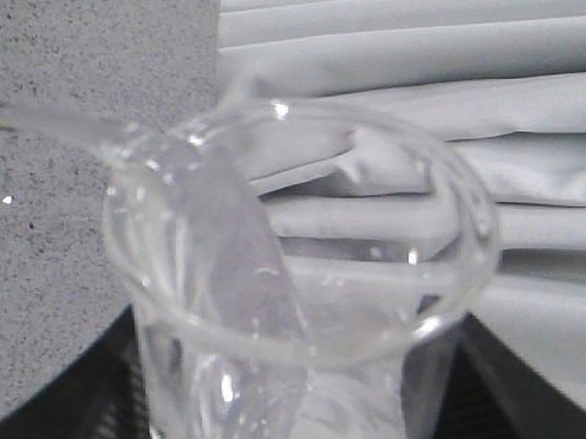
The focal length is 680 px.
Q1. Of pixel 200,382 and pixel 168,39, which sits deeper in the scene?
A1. pixel 168,39

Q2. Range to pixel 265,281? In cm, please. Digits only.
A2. 15.3

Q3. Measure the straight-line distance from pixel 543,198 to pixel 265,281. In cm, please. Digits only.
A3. 36.6

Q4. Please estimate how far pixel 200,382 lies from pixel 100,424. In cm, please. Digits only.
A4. 4.1

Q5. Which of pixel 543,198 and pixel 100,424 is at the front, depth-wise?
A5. pixel 100,424

